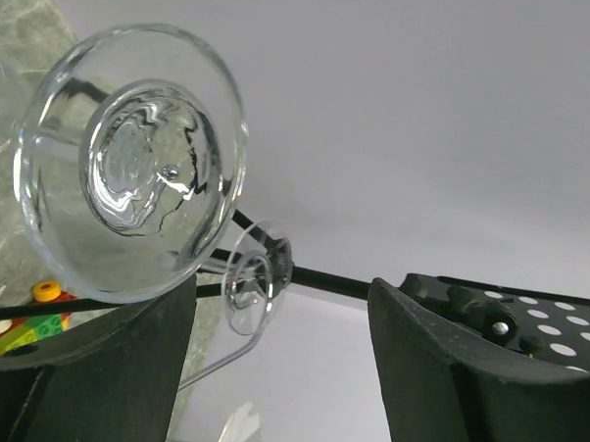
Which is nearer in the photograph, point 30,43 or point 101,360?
point 101,360

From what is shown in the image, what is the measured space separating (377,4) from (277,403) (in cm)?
85.6

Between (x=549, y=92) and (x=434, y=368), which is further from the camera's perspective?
(x=549, y=92)

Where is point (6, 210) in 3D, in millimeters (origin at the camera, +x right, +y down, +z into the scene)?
(-308, -12, 405)

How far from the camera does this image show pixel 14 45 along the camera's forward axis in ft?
1.261

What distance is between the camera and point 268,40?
0.407 metres

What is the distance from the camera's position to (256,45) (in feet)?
1.365

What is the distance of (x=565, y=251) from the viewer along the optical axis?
56.0 cm

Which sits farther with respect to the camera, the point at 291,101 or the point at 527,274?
the point at 527,274

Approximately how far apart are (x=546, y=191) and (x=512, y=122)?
129 mm

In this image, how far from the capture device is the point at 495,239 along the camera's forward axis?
59.1 centimetres

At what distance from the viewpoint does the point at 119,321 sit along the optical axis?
92 mm

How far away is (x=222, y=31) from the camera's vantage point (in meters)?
0.411

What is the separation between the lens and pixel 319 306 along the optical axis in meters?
1.019

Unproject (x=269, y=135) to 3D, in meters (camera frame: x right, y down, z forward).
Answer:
(-0.037, -0.120, 0.542)

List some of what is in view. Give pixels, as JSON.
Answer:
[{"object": "rack hook", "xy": [253, 279]}]

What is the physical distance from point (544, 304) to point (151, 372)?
536 mm

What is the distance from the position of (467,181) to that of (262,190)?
0.326 meters
